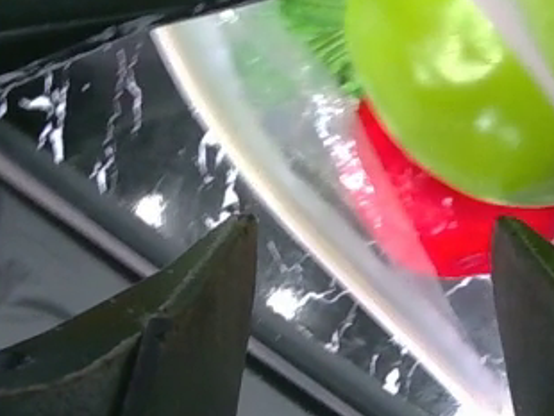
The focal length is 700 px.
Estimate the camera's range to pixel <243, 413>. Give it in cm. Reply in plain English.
The estimated depth of pixel <243, 413> from the camera is 40.4 cm.
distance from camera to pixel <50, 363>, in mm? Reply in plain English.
Measured from the camera, pixel <50, 363> is 80 mm away.
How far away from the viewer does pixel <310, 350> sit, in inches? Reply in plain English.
Pixel <310, 350> sits 14.6 in from the camera.
